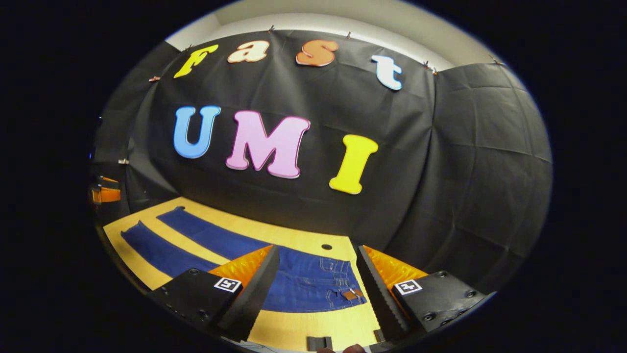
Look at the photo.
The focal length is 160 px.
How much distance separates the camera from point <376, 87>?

around 61.2 centimeters

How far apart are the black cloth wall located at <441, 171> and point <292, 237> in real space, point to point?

around 80.0 centimeters

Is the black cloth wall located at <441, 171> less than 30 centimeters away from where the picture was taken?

no

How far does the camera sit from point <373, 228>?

around 75.8 centimeters

